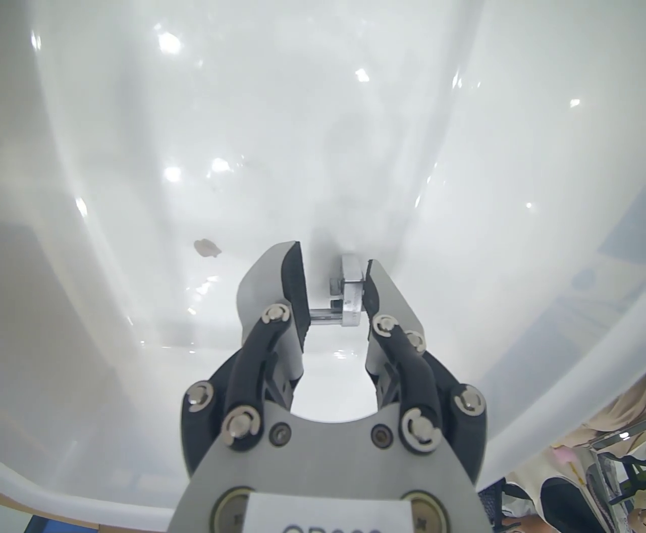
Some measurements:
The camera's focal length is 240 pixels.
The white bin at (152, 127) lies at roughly 0.095 m from the camera.
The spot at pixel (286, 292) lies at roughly 0.103 m from the camera.
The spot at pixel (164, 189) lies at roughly 0.110 m from the camera.
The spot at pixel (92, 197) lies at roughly 0.109 m from the camera.
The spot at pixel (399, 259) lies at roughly 0.140 m from the camera.
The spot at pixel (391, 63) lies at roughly 0.088 m from the camera.
